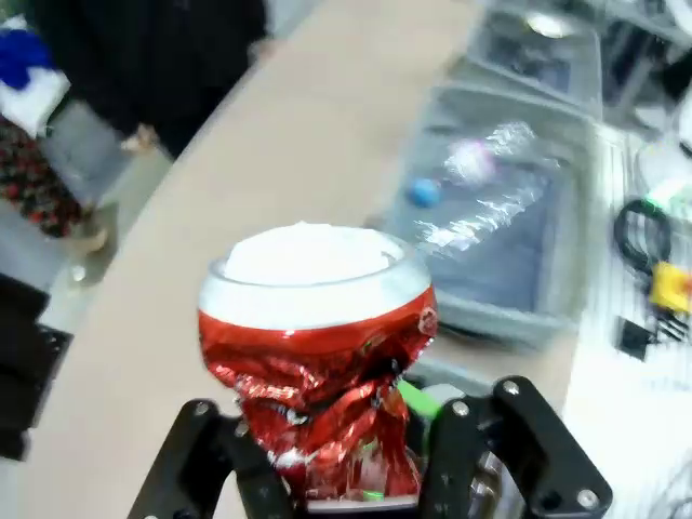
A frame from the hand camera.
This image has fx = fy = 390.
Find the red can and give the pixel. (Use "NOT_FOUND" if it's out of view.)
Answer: (315, 346)
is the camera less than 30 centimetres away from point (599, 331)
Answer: no
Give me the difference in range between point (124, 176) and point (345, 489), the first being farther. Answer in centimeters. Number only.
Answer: 151.8
